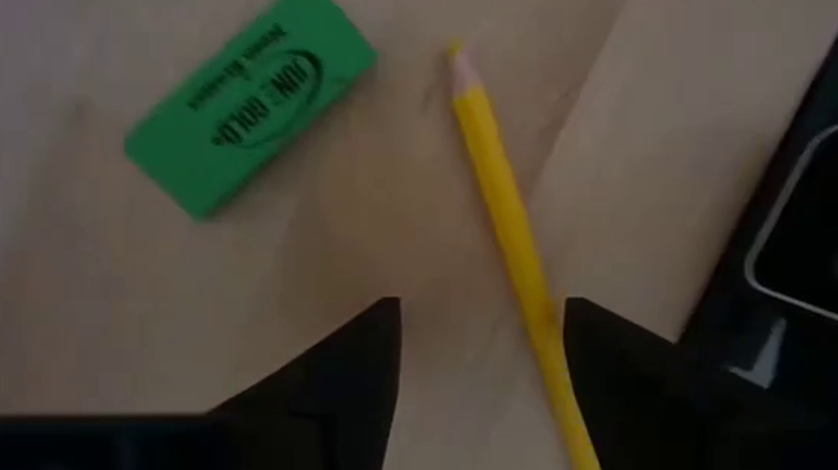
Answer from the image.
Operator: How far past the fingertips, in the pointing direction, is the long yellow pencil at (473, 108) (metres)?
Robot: 0.014
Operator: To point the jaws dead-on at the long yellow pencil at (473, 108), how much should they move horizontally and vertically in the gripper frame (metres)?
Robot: left by 0.004 / up by 0.045
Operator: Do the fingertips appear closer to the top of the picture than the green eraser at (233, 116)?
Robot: nope
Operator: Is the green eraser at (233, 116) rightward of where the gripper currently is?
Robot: nope
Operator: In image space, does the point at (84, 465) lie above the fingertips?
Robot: nope
